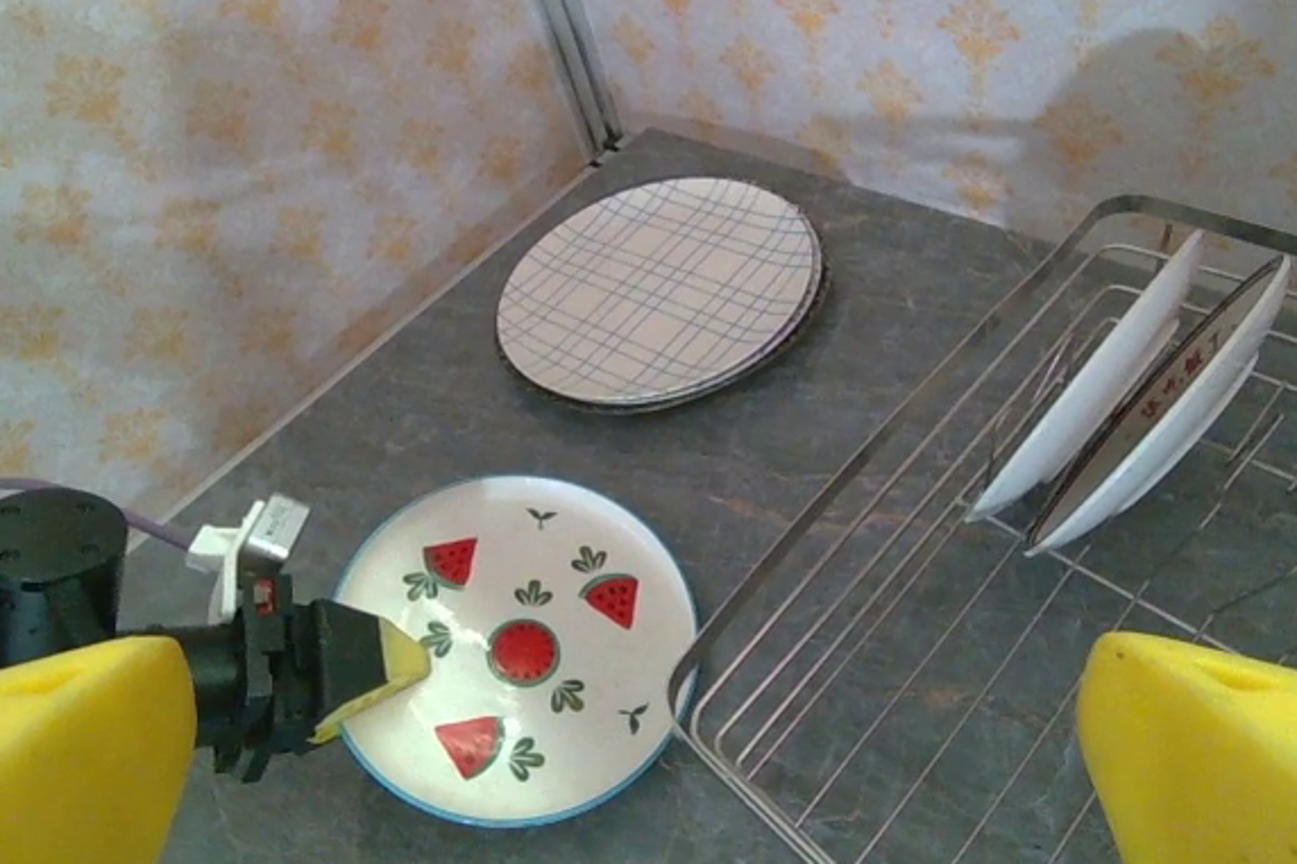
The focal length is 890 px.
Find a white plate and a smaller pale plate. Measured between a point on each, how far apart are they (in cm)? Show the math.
White plate: at (549, 611), depth ≈ 51.2 cm
Smaller pale plate: at (1180, 397), depth ≈ 36.8 cm
Gap in the image plane ≈ 30.7 cm
Depth gap = 51.2 - 36.8 = 14.4 cm
Total distance = sqrt(gap in the image plane^2 + depth gap^2) = sqrt(30.7^2 + 14.4^2) = 33.9 cm
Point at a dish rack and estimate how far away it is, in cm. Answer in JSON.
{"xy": [887, 670], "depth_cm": 47.1}
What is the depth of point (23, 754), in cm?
6.9
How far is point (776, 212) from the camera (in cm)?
71.4
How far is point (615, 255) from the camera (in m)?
0.742
